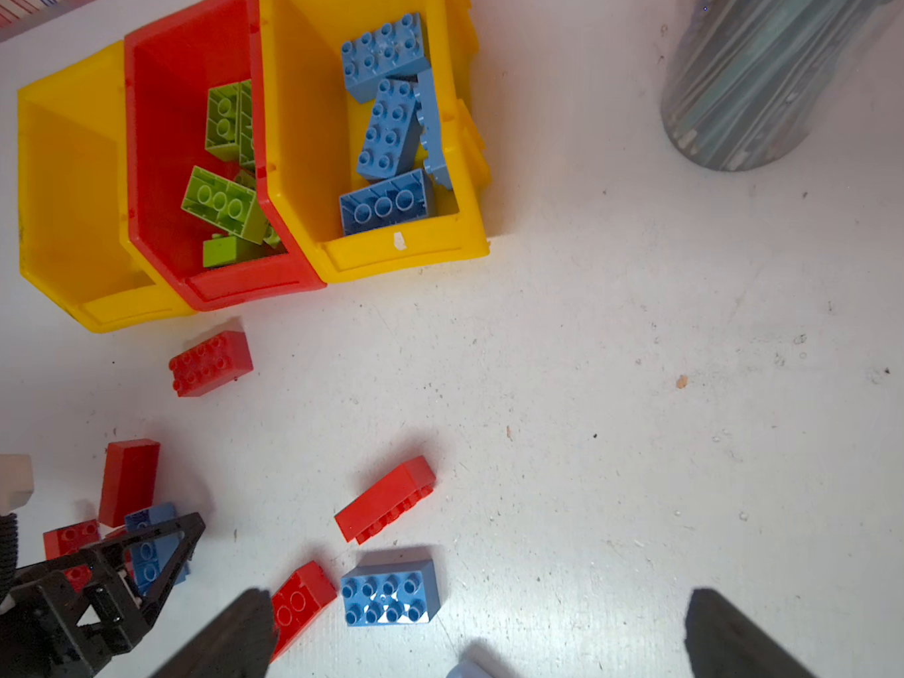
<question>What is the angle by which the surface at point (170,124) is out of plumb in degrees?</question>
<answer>about 1°</answer>
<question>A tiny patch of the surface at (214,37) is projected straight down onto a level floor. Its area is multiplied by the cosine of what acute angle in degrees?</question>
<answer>about 88°</answer>
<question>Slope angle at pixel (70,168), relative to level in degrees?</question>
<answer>about 82°</answer>
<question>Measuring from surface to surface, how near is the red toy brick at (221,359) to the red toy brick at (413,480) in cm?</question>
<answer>about 14cm</answer>
